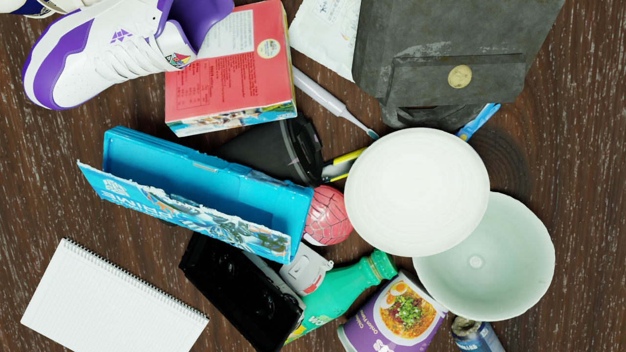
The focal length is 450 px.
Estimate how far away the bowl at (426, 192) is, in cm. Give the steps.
Edges: (343, 192), (490, 192)
Physical size ≈ 18.9 cm
Size in the image = 490 − 343 = 147 px
Distance = focal length × physical size ÷ size in the image = 450 × 18.9 ÷ 147 = 57.9 cm
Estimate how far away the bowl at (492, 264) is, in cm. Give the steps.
Edges: (441, 304), (540, 219)
Physical size ≈ 17.5 cm
Size in the image = √((540 − 441)² + (304 − 219)²) = 130 px
Distance = focal length × physical size ÷ size in the image = 450 × 17.5 ÷ 130 = 60.6 cm
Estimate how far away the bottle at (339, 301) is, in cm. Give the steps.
Edges: (284, 343), (393, 263)
Physical size ≈ 19.1 cm
Size in the image = √((393 − 284)² + (343 − 263)²) = 135 px
Distance = focal length × physical size ÷ size in the image = 450 × 19.1 ÷ 135 = 63.7 cm
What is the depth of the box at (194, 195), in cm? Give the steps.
Edges: (76, 162), (301, 236)
Physical size ≈ 26.1 cm
Size in the image = √((301 − 76)² + (236 − 162)²) = 237 px
Distance = focal length × physical size ÷ size in the image = 450 × 26.1 ÷ 237 = 49.6 cm
